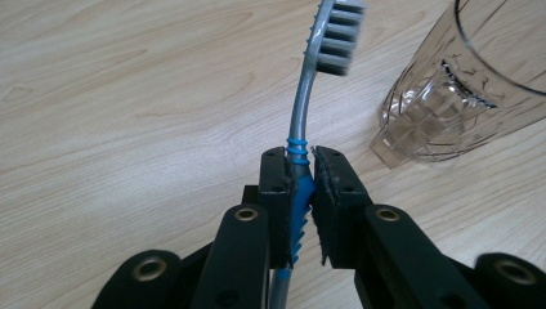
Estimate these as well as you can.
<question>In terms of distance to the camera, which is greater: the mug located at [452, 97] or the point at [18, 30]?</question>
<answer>point at [18, 30]</answer>
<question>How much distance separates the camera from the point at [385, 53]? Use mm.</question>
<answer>246</answer>
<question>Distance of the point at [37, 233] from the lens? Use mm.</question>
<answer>185</answer>
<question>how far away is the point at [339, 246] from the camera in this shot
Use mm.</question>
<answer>79</answer>
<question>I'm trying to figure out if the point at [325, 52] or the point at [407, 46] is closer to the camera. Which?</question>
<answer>point at [325, 52]</answer>
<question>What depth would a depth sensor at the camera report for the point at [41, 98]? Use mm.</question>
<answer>218</answer>
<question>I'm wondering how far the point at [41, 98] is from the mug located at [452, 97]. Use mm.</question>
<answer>282</answer>
